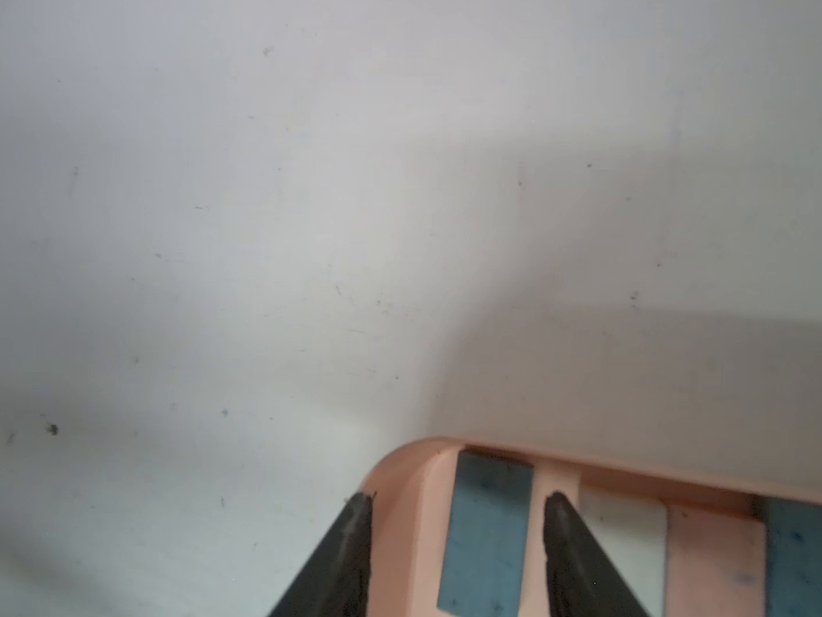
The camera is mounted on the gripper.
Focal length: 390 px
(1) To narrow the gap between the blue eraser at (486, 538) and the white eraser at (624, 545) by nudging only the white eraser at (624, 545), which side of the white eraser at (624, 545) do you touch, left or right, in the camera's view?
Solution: right
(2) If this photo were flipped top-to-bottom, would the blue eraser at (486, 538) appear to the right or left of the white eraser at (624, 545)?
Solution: left
